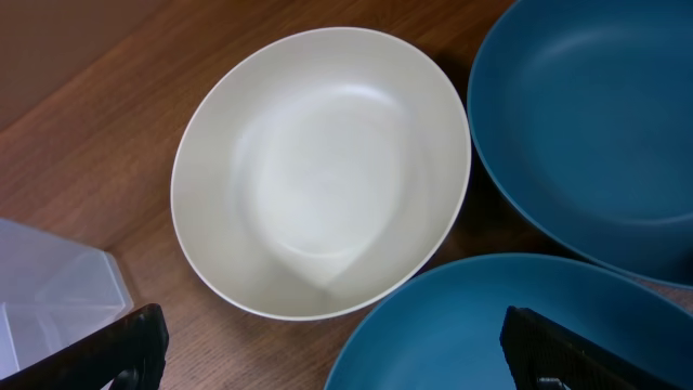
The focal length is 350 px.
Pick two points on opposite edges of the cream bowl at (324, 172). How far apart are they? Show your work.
Real size ≈ 20.2 cm
Opposite edges: (208, 286), (432, 62)
Size in the image = sqrt((432 - 208)^2 + (286 - 62)^2) = 317 px
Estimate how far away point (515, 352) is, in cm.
8.9
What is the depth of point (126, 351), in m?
0.08
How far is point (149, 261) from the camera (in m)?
0.29
